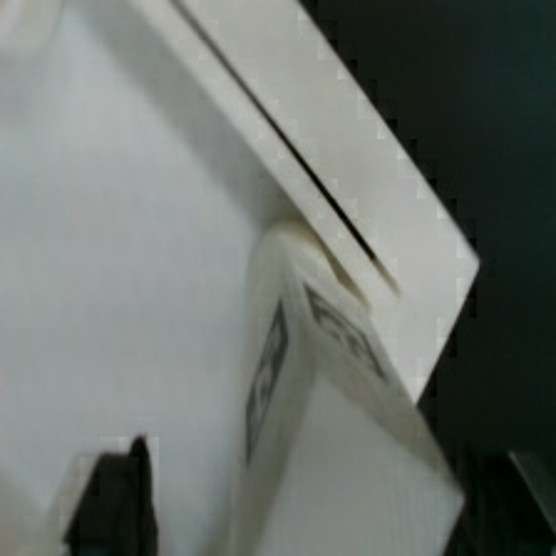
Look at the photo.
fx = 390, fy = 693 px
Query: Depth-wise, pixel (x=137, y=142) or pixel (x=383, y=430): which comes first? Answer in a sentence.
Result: Of pixel (x=137, y=142) and pixel (x=383, y=430), the one in front from the camera's view is pixel (x=383, y=430).
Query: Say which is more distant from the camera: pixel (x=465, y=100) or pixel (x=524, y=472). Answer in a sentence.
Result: Out of pixel (x=465, y=100) and pixel (x=524, y=472), the one further from the camera is pixel (x=465, y=100).
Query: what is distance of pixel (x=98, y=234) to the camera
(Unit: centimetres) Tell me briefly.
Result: In camera coordinates, pixel (x=98, y=234) has a depth of 14.7 cm.
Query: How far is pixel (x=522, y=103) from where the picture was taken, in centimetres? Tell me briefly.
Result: The depth of pixel (x=522, y=103) is 15.7 cm.
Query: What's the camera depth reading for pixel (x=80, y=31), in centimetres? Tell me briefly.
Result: The camera is separated from pixel (x=80, y=31) by 13.5 cm.
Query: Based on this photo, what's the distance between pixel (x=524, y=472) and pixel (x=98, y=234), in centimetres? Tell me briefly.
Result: The estimated distance from pixel (x=98, y=234) to pixel (x=524, y=472) is 13.9 cm.
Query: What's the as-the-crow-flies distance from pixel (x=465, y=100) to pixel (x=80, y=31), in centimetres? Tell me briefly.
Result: The Euclidean distance from pixel (x=465, y=100) to pixel (x=80, y=31) measures 14.3 cm.
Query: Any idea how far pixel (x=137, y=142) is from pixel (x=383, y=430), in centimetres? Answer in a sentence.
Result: The segment joining pixel (x=137, y=142) and pixel (x=383, y=430) has a length of 11.1 cm.
